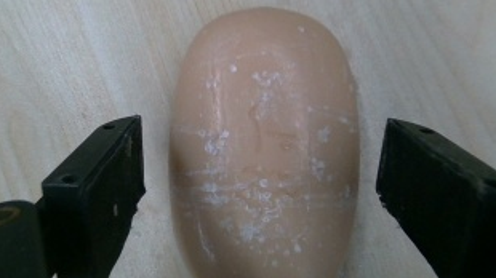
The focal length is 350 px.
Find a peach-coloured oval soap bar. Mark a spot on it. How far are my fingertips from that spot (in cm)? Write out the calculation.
Where the fingertips would meet: pixel (253, 138), depth ≈ 11.2 cm
Peach-coloured oval soap bar: pixel (263, 162), depth ≈ 9.6 cm
Ahead = object depth − fingertip depth = 9.6 − 11.2 = -1.6 cm
Right of the fingertips ≈ 0.1 cm
Down from the fingertips ≈ 0.5 cm
Distance = √(ahead² + right² + down²) = √((-1.6)² + 0.1² + 0.5²) = 1.7 cm
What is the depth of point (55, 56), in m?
0.124
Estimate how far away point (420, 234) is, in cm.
7.9
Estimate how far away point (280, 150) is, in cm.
9.6
